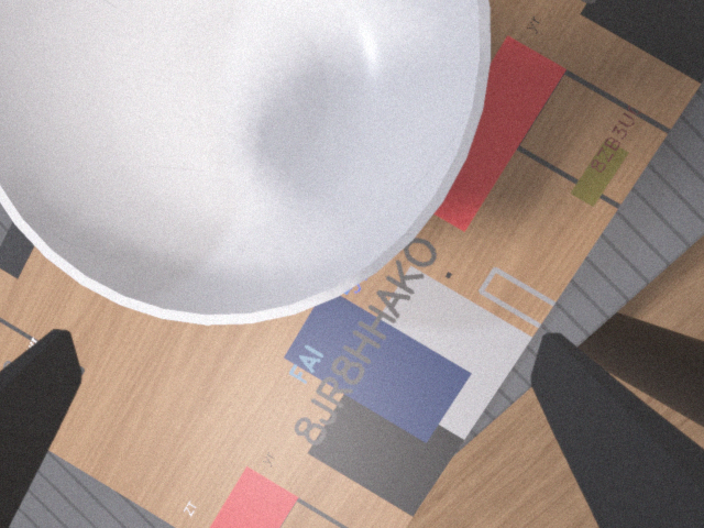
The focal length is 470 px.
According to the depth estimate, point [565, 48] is 177 millimeters from the camera.
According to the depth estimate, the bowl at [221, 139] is 175 millimeters from the camera.
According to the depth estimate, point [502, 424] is 862 millimeters from the camera.
